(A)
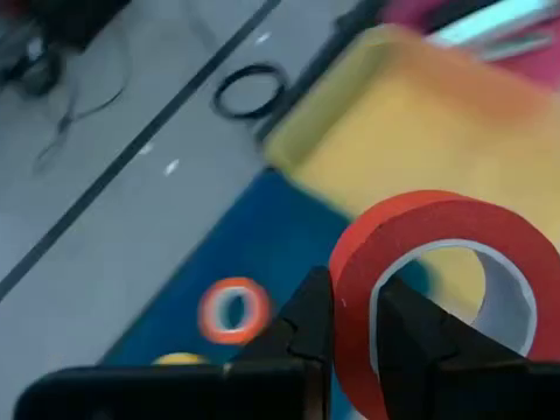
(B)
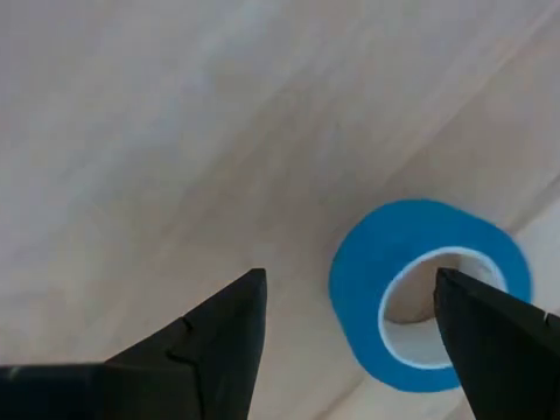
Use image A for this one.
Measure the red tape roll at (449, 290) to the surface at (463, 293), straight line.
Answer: 13 mm.
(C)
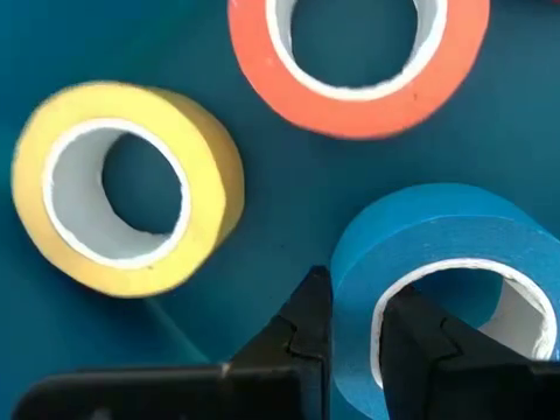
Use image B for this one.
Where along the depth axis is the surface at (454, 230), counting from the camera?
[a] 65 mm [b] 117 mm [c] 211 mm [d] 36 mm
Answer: b
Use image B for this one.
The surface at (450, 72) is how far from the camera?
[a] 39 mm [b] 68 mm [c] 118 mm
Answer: c
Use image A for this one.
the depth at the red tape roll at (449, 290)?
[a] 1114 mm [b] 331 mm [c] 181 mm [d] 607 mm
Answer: b
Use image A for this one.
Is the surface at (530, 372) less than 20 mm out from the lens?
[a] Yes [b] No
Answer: b
